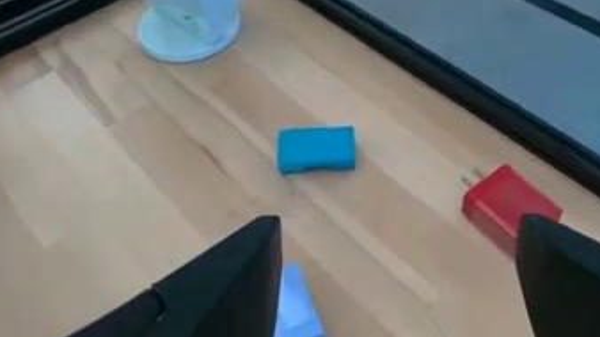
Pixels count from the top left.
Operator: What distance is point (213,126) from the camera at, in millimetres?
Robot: Close to 518 millimetres.
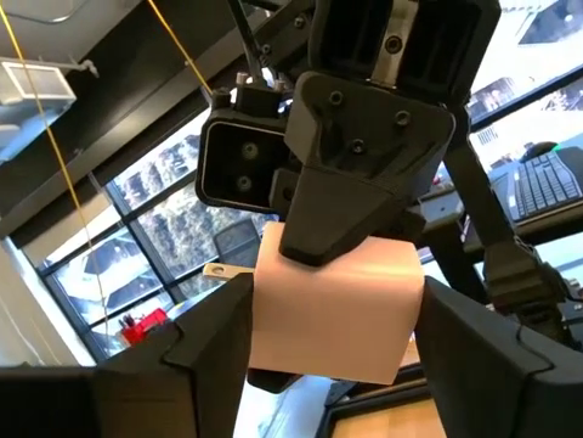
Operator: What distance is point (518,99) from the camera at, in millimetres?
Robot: Close to 2949 millimetres.
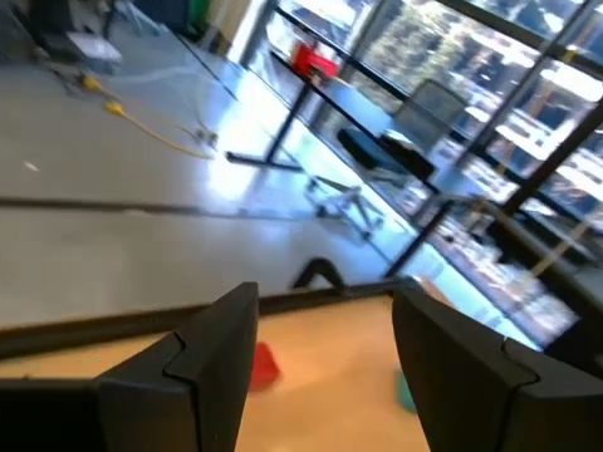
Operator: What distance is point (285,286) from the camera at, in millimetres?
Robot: Close to 2079 millimetres.
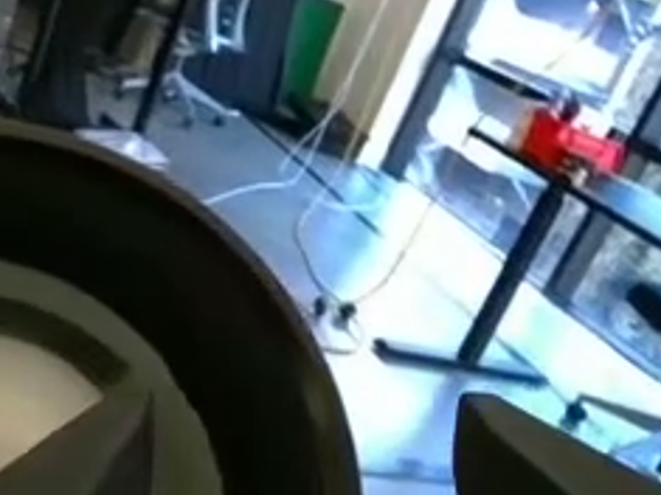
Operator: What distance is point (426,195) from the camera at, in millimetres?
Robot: Close to 5275 millimetres.
